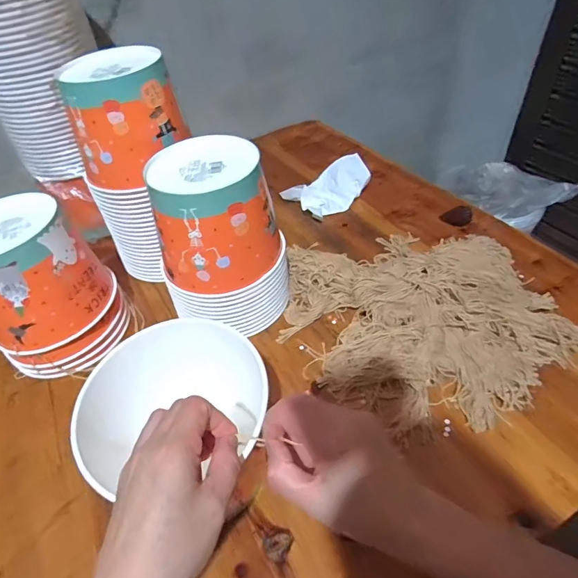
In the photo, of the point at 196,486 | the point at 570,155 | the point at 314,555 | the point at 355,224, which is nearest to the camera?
the point at 196,486

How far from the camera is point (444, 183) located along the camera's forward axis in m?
1.411

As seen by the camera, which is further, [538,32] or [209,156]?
[538,32]

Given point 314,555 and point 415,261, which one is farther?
point 415,261

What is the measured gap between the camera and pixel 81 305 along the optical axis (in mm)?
486

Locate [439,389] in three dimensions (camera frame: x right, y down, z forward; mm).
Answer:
(168, 111, 477)

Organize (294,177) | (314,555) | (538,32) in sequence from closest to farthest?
(314,555) < (294,177) < (538,32)

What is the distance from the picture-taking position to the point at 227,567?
0.379 metres

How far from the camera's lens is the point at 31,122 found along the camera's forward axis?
556 millimetres

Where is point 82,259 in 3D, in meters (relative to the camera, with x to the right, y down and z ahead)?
(-0.255, -0.037, 0.484)

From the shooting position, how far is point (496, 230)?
2.201ft

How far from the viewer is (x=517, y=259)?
0.609 metres

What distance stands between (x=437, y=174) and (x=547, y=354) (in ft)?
3.388

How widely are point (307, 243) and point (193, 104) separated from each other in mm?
421

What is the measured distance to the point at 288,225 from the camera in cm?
70.6

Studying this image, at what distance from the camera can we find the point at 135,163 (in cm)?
49.2

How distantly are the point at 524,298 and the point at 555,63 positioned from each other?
124.9 centimetres

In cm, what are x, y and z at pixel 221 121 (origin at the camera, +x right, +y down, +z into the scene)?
(-15.2, -37.6, 87.7)

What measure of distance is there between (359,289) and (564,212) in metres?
1.356

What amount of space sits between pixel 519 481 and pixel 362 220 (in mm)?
426

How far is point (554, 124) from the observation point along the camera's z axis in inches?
55.75

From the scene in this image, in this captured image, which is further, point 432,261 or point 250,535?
point 432,261

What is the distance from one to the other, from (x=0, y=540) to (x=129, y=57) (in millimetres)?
561
